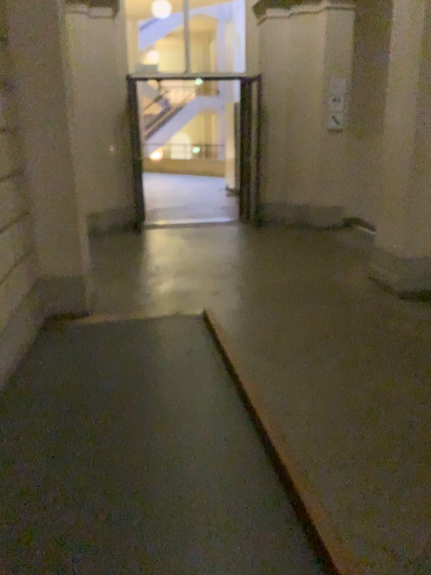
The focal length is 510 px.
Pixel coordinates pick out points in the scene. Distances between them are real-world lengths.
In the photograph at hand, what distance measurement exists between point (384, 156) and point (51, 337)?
10.2 feet

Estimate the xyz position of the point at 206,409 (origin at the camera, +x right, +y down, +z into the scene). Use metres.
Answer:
(-0.04, 0.58, 2.43)

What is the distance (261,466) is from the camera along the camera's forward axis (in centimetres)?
194

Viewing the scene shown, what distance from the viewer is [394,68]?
4.17 meters

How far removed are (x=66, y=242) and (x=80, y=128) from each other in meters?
1.20

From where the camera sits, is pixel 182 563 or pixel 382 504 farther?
pixel 382 504

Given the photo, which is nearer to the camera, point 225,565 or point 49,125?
point 225,565

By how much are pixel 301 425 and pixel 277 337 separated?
1.13 metres

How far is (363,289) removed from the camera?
465cm

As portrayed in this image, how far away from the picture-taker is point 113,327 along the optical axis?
12.2 feet

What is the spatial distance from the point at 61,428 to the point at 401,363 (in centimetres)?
210

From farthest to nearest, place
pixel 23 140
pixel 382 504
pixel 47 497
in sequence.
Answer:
1. pixel 23 140
2. pixel 382 504
3. pixel 47 497

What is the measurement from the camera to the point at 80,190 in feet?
14.6

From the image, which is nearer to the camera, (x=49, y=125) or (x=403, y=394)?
(x=403, y=394)

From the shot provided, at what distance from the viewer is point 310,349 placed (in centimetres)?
347

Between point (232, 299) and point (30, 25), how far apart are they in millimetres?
2545

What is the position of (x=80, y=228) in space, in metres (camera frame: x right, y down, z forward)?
(-1.07, -0.47, 4.05)

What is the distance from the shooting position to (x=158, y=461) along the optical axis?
1989 millimetres

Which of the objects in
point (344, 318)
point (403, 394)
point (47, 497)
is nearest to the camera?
point (47, 497)

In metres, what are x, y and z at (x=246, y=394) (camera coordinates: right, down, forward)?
(0.15, 0.50, 2.40)

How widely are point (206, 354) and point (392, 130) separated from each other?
8.45ft

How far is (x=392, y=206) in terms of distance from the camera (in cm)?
440

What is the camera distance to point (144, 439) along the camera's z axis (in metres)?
2.16
